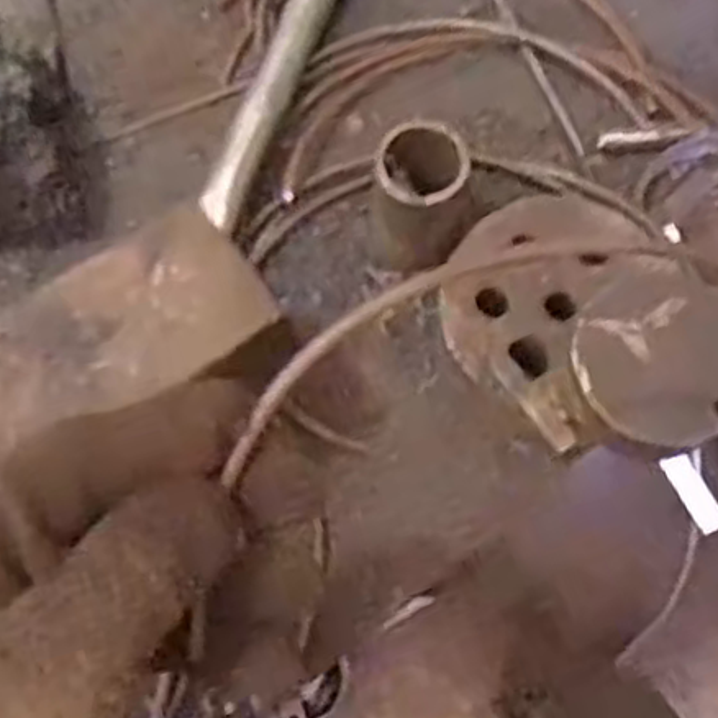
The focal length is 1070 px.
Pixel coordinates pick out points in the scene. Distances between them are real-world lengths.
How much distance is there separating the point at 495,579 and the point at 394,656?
152mm

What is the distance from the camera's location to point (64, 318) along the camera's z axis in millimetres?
385

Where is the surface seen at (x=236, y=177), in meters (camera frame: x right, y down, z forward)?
(-0.060, -0.088, 0.516)

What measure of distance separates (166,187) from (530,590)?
34.85 inches

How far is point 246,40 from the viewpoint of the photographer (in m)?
0.557

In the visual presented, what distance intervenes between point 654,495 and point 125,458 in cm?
108.6

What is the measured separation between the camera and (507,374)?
45.7 cm

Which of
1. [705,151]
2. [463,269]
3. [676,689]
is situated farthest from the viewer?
[676,689]

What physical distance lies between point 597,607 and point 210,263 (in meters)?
1.004

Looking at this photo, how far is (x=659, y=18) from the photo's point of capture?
0.573 m

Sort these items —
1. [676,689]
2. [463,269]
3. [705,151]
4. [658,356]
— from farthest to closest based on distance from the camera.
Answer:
1. [676,689]
2. [705,151]
3. [463,269]
4. [658,356]

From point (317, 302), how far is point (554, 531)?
83.4cm

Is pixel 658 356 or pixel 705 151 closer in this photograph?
pixel 658 356

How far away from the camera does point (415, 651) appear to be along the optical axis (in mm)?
1288

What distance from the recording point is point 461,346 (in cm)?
47.4

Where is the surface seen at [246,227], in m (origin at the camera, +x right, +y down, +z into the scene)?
(-0.056, -0.065, 0.526)

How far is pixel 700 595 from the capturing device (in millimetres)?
1236

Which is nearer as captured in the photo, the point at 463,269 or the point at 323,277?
the point at 463,269

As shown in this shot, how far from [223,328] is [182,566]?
12.8 centimetres

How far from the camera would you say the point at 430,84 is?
0.558 m

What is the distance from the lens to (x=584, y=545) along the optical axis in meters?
1.285

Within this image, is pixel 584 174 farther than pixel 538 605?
No

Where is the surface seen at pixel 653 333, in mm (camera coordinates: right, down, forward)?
(121, -11, 440)
